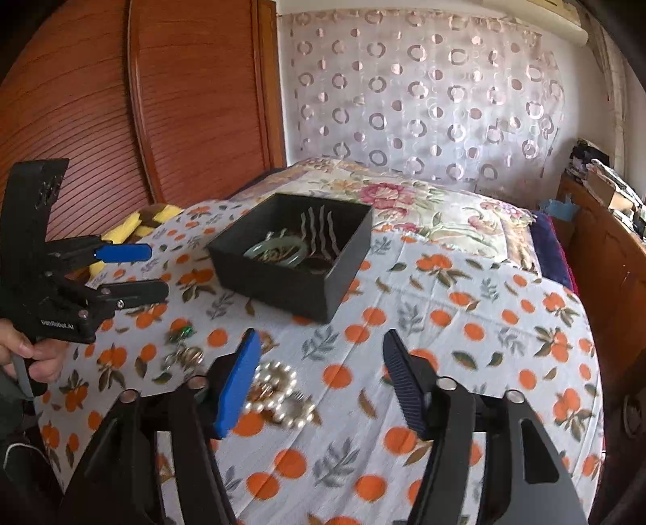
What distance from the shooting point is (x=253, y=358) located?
0.10m

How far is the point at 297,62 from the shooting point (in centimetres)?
160.9

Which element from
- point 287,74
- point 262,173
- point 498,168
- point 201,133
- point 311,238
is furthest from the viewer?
point 287,74

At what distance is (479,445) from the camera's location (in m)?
0.11

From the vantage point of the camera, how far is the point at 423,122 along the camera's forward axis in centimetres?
155.7

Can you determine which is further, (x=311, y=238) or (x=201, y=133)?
(x=201, y=133)

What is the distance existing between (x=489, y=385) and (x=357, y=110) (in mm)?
2133

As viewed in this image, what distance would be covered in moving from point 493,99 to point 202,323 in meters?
2.12

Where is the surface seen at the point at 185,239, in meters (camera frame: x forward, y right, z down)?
(0.344, -0.211, -0.052)

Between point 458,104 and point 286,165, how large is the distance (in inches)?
66.69

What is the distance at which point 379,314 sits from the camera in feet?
0.71

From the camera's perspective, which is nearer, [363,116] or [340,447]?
[340,447]

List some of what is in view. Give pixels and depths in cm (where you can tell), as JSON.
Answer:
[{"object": "green bangle", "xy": [259, 248]}, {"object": "wooden wardrobe", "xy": [141, 101], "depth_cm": 54.3}, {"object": "yellow striped plush", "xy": [140, 229], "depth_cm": 52.8}, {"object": "black open box", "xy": [283, 283], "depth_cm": 19.7}, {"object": "pearl bracelet", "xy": [279, 394]}]

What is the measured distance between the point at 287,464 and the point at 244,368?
0.09m

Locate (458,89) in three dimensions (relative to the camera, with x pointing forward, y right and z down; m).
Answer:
(1.245, 1.010, -1.352)

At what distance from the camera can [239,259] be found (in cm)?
20.5

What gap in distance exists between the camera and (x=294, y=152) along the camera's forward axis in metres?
2.21

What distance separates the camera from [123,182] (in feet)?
2.11
